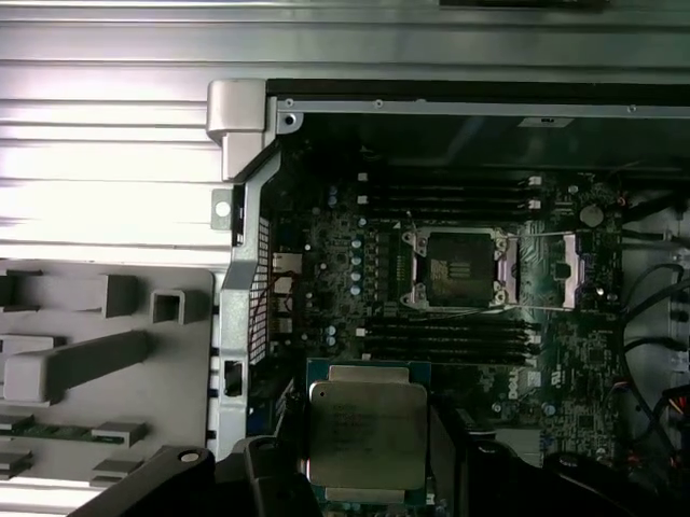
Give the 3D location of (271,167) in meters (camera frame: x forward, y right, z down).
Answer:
(0.254, -0.043, -0.059)

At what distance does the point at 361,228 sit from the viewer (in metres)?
0.38

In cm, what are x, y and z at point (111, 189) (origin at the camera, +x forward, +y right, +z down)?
(41.8, -22.8, -7.7)

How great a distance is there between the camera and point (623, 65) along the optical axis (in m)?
0.40

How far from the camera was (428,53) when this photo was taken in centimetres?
40.3

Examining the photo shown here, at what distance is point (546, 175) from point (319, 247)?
21.2 centimetres

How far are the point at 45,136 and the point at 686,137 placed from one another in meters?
0.54

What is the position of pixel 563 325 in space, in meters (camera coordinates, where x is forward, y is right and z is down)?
(0.374, 0.194, 0.052)

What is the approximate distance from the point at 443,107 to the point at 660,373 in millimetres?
327

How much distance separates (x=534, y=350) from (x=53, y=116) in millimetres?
510

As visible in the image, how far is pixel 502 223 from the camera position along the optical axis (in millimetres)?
379

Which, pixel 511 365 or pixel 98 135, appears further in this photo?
pixel 98 135

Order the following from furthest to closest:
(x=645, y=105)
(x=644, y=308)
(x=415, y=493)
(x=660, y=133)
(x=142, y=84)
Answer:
(x=142, y=84) > (x=644, y=308) > (x=660, y=133) > (x=645, y=105) > (x=415, y=493)

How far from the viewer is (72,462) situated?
0.41 meters

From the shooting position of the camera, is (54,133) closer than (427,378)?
No

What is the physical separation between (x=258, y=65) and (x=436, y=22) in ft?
0.58

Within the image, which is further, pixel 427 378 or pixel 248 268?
pixel 248 268

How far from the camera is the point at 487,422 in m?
0.38

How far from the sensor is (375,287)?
0.38 meters

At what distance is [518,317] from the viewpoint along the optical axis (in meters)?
0.38

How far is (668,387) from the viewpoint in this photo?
0.38 metres

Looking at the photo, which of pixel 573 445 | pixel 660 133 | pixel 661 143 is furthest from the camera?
pixel 573 445

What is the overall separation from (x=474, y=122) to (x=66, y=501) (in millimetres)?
495
